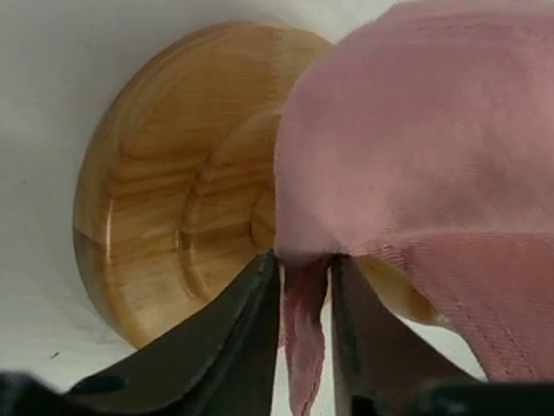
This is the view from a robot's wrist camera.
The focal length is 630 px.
* **pixel x=56, y=407 z distance from camera (inches):** 1.5
* **pixel x=516, y=322 z distance from camera (inches):** 6.0
* **pixel x=148, y=126 z distance from camera (inches):** 8.6
* **pixel x=346, y=190 z distance from camera (inches):** 5.8
